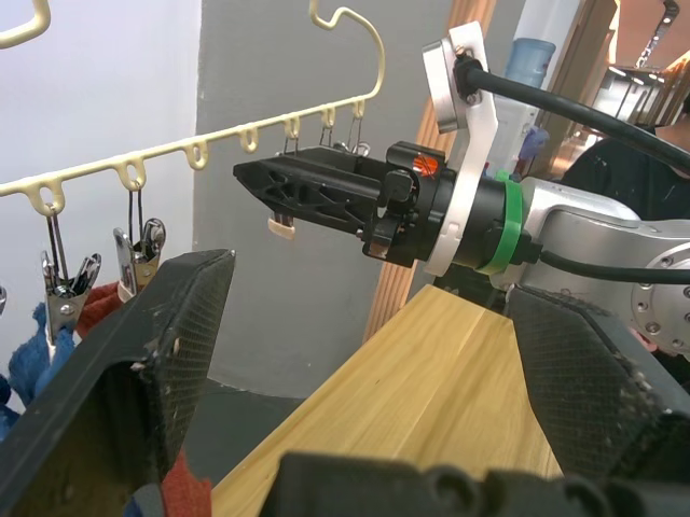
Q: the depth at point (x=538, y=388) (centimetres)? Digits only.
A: 9.1
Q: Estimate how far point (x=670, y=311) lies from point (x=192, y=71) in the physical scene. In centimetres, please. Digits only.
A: 101.5
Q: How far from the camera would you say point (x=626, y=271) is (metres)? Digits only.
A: 0.173
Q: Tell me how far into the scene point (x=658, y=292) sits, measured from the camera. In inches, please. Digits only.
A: 7.2
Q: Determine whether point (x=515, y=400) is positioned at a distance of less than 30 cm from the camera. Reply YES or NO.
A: NO
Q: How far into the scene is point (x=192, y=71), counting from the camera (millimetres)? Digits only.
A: 954
